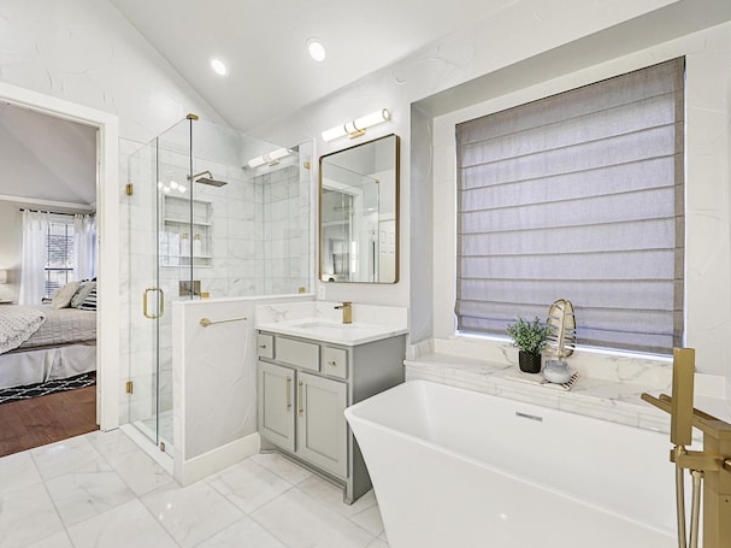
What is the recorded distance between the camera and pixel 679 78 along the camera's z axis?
68.3 inches

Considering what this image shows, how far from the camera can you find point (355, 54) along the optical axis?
8.04 feet

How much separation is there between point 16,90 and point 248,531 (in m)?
3.04

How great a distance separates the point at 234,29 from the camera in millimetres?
2661

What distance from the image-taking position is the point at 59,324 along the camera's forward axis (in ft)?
13.1

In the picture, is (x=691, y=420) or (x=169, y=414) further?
(x=169, y=414)

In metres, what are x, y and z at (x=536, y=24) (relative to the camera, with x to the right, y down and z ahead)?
(0.87, -1.27, 1.85)

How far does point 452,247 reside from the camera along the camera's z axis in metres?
2.54

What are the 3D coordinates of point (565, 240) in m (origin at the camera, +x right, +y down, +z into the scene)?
(1.14, -0.19, 2.08)

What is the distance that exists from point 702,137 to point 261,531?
9.08 feet

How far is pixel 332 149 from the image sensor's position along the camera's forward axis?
2846 mm

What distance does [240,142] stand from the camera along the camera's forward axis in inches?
108

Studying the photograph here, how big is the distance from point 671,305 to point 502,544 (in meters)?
1.38

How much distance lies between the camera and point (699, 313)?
170cm

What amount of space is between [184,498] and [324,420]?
853mm

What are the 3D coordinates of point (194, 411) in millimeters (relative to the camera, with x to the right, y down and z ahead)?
(-1029, 826, 2222)

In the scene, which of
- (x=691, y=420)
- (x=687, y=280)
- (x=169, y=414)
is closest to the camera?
(x=691, y=420)

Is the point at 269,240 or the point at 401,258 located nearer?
the point at 401,258

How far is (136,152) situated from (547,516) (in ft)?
11.2

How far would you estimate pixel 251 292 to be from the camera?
2.67 m

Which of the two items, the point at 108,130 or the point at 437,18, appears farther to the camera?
the point at 108,130

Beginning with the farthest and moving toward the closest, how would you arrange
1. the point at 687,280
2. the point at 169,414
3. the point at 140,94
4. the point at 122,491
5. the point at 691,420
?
the point at 140,94 → the point at 169,414 → the point at 122,491 → the point at 687,280 → the point at 691,420

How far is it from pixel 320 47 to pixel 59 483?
3.15m
